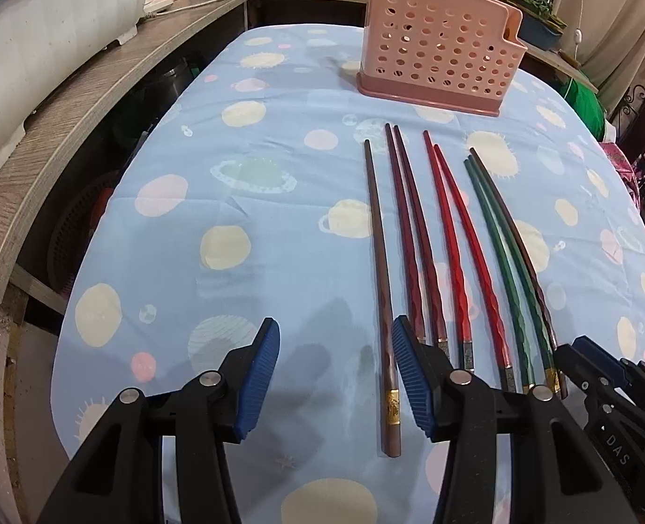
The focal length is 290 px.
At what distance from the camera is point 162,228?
7.48 inches

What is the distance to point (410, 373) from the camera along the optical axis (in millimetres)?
94

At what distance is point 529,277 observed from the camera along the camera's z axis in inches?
6.99

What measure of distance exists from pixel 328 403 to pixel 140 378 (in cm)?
11.5

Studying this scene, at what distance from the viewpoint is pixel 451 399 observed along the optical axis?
0.071m

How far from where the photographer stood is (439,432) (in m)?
0.064

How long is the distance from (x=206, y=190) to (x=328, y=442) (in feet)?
0.631

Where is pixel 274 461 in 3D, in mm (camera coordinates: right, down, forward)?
(-27, 108, 127)

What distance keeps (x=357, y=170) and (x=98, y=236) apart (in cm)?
22.2

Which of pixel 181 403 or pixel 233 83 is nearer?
pixel 181 403

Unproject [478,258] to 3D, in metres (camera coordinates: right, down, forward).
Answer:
(0.111, -0.002, 0.184)

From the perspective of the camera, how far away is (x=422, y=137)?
0.245 metres

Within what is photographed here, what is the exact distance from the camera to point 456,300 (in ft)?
0.562

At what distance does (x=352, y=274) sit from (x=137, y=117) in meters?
0.598

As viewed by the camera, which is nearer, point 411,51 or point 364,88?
point 411,51

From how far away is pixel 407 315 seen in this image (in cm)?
16.8

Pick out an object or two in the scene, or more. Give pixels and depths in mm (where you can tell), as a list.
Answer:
- pink perforated utensil holder (436,65): 233 mm
- wooden counter (98,98)
- white bin (42,37)

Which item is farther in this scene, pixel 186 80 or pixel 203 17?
pixel 186 80
